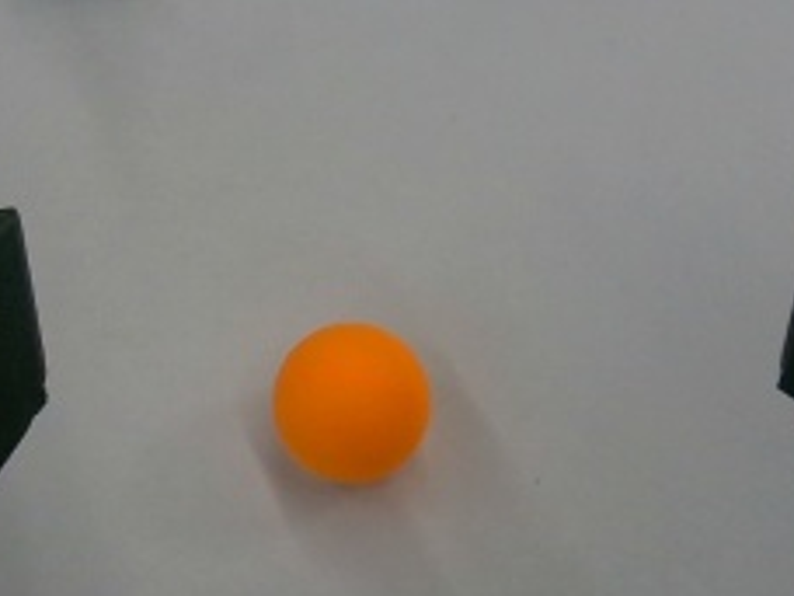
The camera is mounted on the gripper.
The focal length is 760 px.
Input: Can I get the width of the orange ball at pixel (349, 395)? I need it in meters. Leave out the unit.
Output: 0.038
